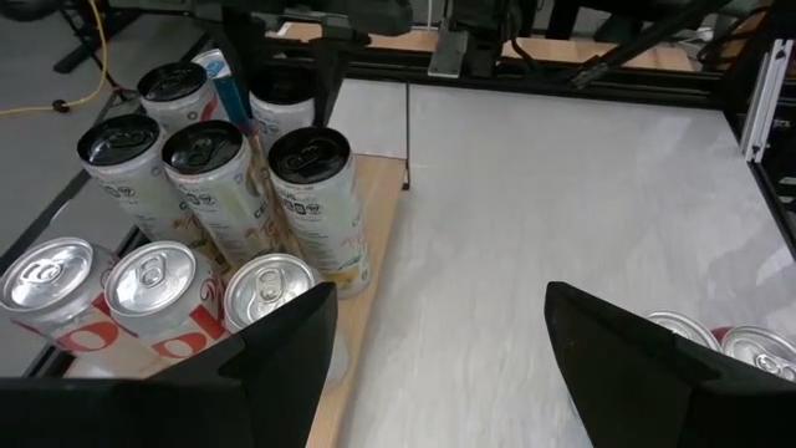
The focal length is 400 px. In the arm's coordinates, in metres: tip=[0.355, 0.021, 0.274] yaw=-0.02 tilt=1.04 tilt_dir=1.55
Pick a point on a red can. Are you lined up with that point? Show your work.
Red can: pixel (164, 288)
Spot straight below the gripper: below the image
Offset right in the image ≈ -0.156 m
Offset up in the image ≈ 0.074 m
Image right, in the arm's axes = (cos(yaw), sin(yaw)) = (cos(-0.02), sin(-0.02)) = (1.000, -0.020)
Image up, in the arm's axes = (-sin(yaw), cos(yaw)) = (0.020, 1.000)
Move = offset right × image right + offset up × image up = -0.156 × (1.000, -0.020) + 0.074 × (0.020, 1.000) = (-0.155, 0.077) m
New position = tip + move = (0.355, 0.021) + (-0.155, 0.077) = (0.200, 0.098) m
Length of the move = √((-0.155)² + 0.077²) = 0.173 m
Lined up (within 0.02 m)? 0.173 ≥ 0.02, so no
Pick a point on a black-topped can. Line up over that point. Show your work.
Black-topped can: pixel (311, 156)
Spot straight below the gripper: below the image
Offset right in the image ≈ -0.069 m
Offset up in the image ≈ 0.149 m
Image right, in the arm's axes = (cos(yaw), sin(yaw)) = (cos(-0.02), sin(-0.02)) = (1.000, -0.020)
Image up, in the arm's axes = (-sin(yaw), cos(yaw)) = (0.020, 1.000)
Move = offset right × image right + offset up × image up = -0.069 × (1.000, -0.020) + 0.149 × (0.020, 1.000) = (-0.066, 0.150) m
New position = tip + move = (0.355, 0.021) + (-0.066, 0.150) = (0.289, 0.171) m
Length of the move = √((-0.066)² + 0.150²) = 0.164 m
Already lined up (within 0.02 m)? 0.164 ≥ 0.02, so no
